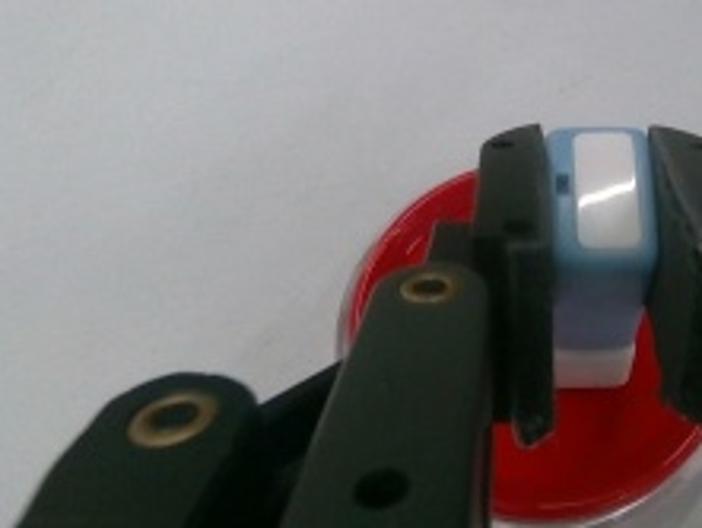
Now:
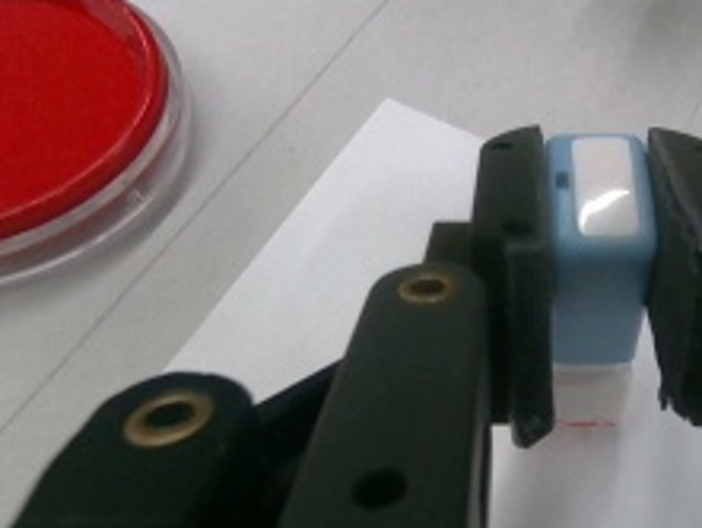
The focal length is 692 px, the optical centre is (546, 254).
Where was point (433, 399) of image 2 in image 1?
on the gripper
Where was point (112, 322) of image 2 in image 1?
out of view
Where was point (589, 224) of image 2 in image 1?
moved
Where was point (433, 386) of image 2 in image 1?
on the gripper
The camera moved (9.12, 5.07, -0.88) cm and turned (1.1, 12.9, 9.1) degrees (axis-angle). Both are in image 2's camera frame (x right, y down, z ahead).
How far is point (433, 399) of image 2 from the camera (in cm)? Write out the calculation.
In image 1: it moves with the camera, so can't triangulate
Estimated depth ≈ 6.0 cm
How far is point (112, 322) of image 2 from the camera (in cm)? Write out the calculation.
In image 1: out of view, so can't triangulate
Estimated depth ≈ 13.5 cm
